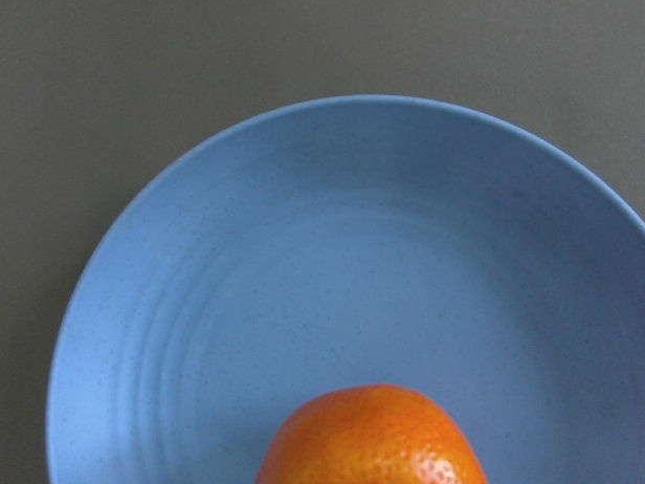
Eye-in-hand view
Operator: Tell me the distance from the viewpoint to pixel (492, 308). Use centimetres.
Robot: 18.0 cm.
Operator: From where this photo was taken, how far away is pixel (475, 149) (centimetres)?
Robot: 16.7 cm.
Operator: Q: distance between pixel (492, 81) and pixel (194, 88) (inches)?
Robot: 5.0 in.
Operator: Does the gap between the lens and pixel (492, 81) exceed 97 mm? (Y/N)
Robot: Y.
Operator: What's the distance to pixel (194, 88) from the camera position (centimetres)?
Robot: 21.6 cm.
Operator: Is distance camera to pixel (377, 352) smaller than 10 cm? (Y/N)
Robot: N.
